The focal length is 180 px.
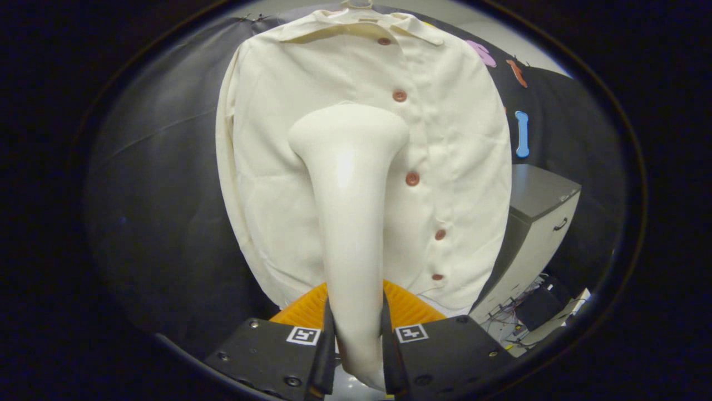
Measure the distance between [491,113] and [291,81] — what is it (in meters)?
0.25

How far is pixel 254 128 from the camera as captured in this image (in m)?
0.14

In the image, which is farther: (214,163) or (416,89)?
(214,163)

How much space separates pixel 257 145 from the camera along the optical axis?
151 mm

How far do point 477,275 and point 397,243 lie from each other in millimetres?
169

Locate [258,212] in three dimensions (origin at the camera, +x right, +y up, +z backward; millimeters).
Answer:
(-108, -6, -172)

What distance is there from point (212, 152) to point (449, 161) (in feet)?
1.31

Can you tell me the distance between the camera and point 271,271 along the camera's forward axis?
0.644 feet

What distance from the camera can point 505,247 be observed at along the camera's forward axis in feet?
0.80

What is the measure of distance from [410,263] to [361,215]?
0.15 meters

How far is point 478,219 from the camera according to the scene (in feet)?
0.68

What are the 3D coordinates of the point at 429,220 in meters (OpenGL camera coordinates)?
(0.079, -0.017, -0.198)

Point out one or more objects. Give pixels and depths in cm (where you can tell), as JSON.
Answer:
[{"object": "shirt", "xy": [278, 167], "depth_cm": 16.1}, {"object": "grey cabinet", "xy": [536, 223]}, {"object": "hanger", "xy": [356, 4]}, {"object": "steamer", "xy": [351, 219], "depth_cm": 10.0}]

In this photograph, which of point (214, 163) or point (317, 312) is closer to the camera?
point (317, 312)

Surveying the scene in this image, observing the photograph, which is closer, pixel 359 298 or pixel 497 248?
pixel 359 298

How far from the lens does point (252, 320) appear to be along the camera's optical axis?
0.06 metres

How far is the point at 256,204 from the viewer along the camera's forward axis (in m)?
0.17

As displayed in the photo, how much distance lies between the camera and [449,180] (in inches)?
7.45
